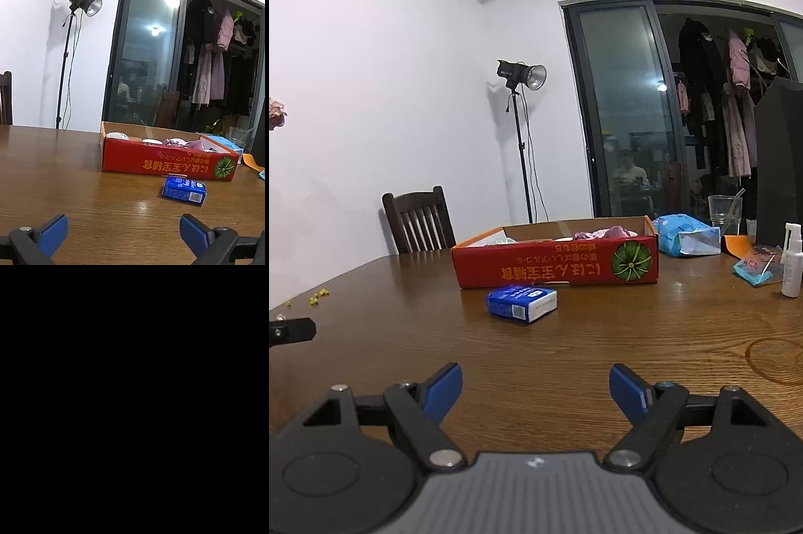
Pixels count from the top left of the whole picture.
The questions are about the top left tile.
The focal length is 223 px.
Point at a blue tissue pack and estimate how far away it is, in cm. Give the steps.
Position in the image: (183, 189)
Edges: (164, 185), (206, 194)
Span in pixels = √((206 − 164)² + (194 − 185)²) = 43 px
True span ≈ 7.4 cm
Depth = focal length × true span / span in pixels = 223 × 7.4 / 43 = 38.4 cm
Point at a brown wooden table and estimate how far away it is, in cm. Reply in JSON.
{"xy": [6, 179], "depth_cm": 35.4}
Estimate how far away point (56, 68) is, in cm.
183.4
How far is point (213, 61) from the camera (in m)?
2.968
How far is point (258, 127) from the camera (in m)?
0.751
